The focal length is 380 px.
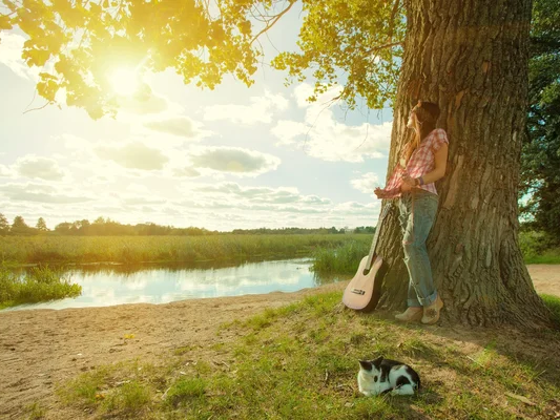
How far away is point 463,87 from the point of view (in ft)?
11.6

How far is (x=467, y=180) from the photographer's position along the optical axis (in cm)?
352

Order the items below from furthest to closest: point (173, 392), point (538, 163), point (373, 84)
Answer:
point (538, 163)
point (373, 84)
point (173, 392)

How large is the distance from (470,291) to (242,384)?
7.17ft

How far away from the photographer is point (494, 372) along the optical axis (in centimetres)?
260

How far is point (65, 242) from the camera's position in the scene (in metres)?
19.8

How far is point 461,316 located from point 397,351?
83 cm

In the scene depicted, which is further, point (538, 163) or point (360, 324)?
point (538, 163)

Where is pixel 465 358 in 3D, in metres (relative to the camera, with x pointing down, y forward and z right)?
(1.09, 2.76, 1.36)

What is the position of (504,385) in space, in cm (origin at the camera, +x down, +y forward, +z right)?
(116, 248, 148)

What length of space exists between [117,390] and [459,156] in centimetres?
344

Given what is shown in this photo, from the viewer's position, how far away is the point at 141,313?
6276 millimetres

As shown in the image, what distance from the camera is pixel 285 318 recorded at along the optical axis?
13.6 ft

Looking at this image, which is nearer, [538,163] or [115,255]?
[538,163]

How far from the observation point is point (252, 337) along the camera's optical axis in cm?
366

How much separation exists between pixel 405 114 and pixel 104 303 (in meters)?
7.82

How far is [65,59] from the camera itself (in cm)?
437

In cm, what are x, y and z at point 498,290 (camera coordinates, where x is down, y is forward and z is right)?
(75, 349, 203)

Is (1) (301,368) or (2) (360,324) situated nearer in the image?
(1) (301,368)

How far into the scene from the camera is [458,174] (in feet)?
11.6

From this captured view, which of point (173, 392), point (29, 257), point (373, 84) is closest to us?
point (173, 392)

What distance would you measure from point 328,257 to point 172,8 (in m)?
12.1

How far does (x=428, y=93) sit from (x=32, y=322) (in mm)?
6107
